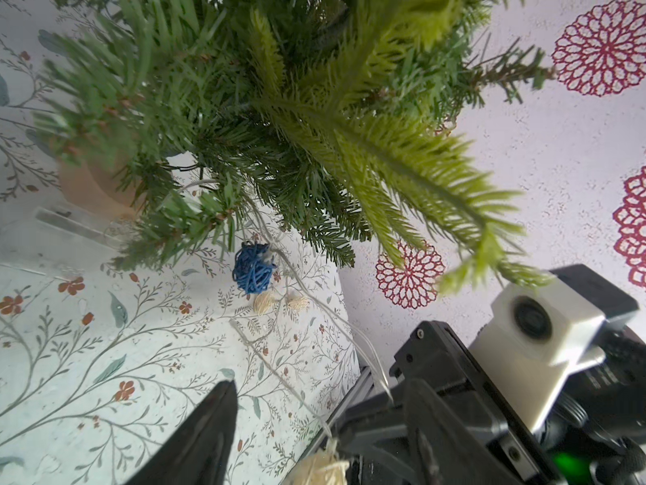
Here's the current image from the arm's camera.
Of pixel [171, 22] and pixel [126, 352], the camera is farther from pixel [126, 352].
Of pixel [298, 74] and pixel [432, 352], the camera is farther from pixel [432, 352].
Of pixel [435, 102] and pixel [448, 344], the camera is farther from pixel [448, 344].
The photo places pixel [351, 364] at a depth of 62 centimeters.
